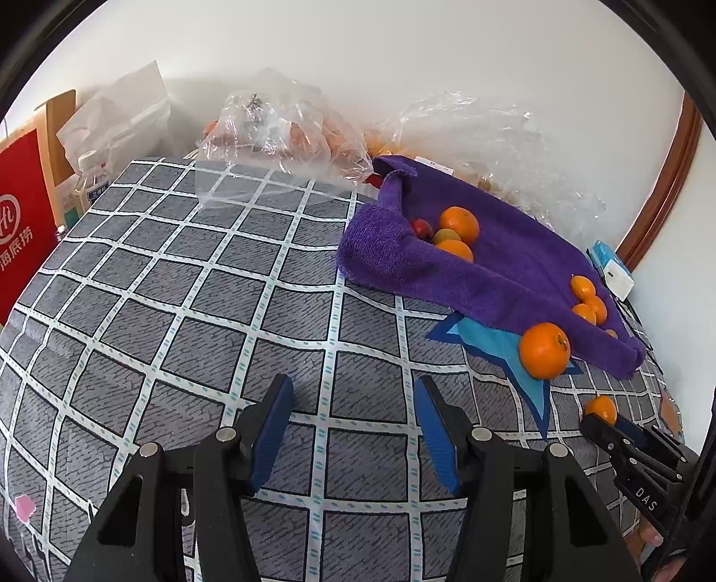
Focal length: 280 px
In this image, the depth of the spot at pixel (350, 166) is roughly 0.235 m.
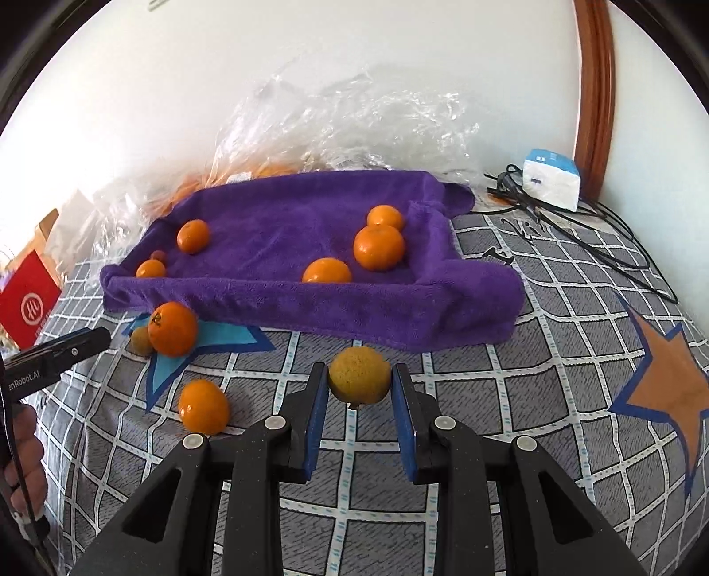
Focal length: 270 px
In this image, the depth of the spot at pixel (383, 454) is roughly 0.121 m.
